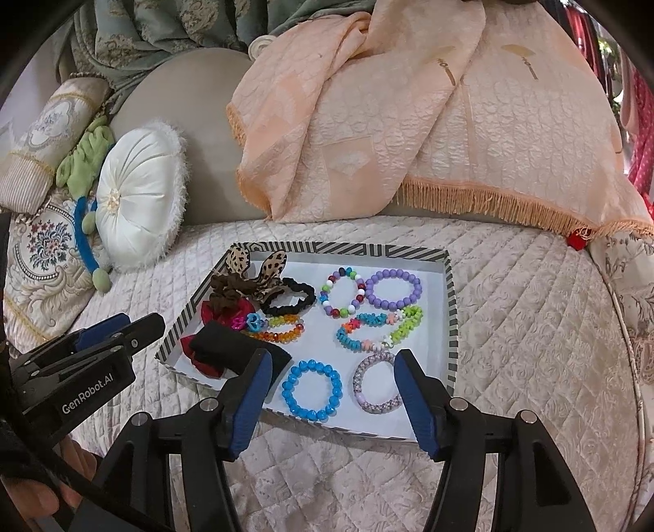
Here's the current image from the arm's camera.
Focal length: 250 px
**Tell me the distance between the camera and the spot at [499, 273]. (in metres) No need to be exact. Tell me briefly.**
Estimated at 0.29 metres.

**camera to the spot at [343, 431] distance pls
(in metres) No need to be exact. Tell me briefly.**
Approximately 0.18 metres.

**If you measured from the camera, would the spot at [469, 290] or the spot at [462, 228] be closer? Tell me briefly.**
The spot at [469, 290] is closest.

